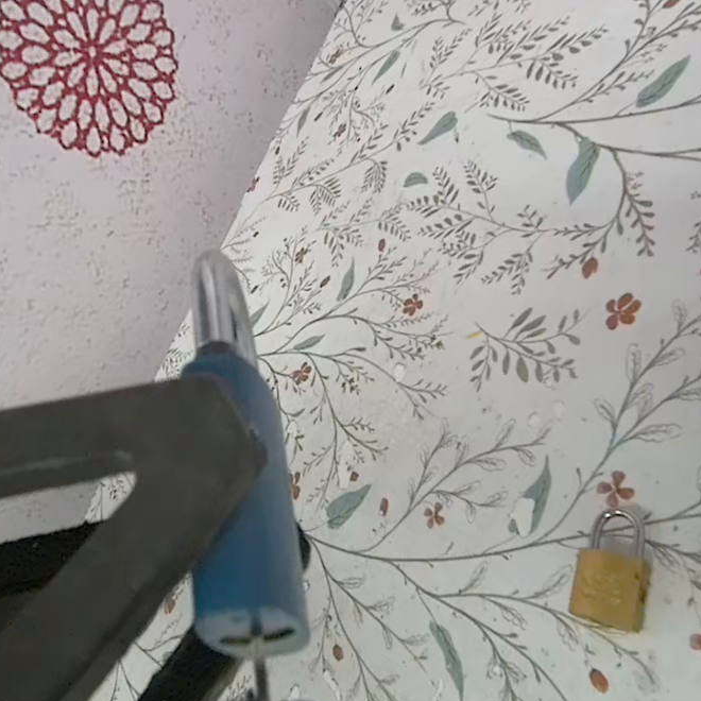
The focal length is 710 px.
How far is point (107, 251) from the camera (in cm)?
67.9
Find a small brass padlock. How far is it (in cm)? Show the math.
Location: (609, 593)
Endpoints: (603, 624), (626, 510)
Apparent size = √((626 - 603)² + (624 - 510)²) = 116 px
True size ≈ 4.4 cm
Depth = focal length × true size / apparent size = 710 × 4.4 / 116 = 26.9 cm
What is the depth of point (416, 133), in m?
0.51
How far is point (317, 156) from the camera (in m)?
0.60
